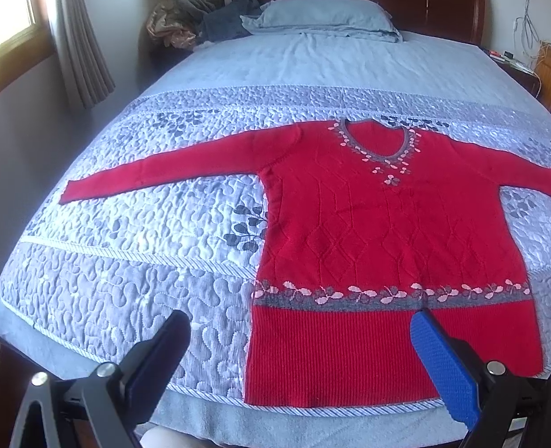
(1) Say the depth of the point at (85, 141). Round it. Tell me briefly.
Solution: Seen from the camera, the point at (85, 141) lies at a depth of 115 centimeters.
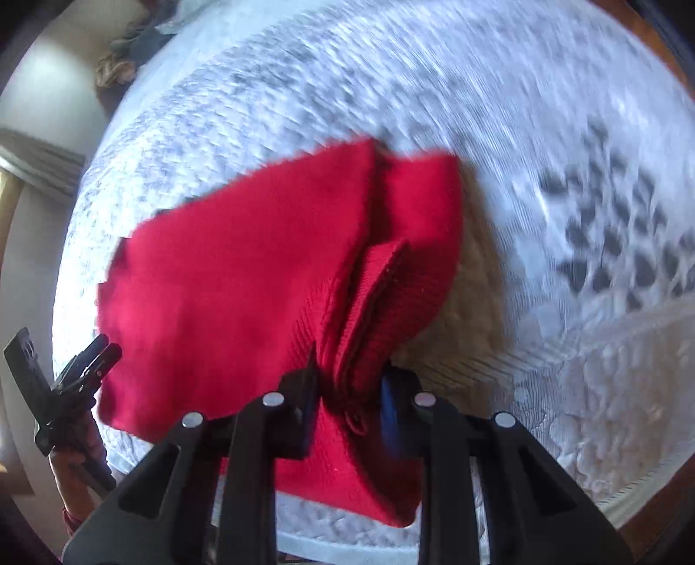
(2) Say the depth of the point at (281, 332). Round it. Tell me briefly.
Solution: Seen from the camera, the point at (281, 332) lies at a depth of 17 centimeters.
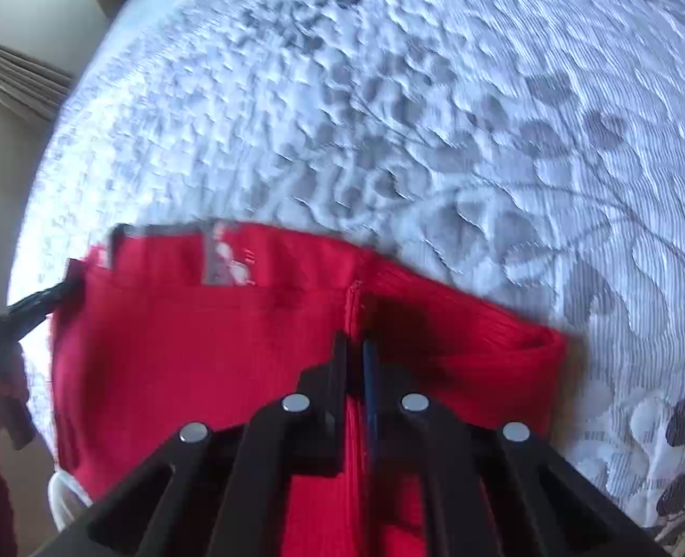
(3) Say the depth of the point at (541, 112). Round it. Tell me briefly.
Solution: Seen from the camera, the point at (541, 112) lies at a depth of 12 centimeters.
